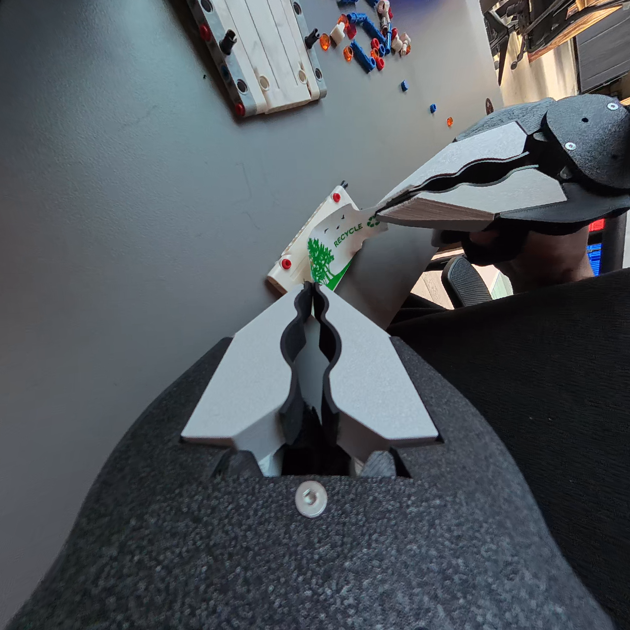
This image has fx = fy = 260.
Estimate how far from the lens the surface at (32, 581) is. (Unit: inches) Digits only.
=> 3.6
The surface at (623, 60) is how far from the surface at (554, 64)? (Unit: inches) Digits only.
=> 34.9
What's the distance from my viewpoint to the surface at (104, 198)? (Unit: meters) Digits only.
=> 0.107
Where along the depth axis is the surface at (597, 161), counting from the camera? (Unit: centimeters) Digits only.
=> 14.9
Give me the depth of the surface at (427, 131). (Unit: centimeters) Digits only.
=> 27.5
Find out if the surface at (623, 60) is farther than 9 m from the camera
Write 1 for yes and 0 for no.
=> 0
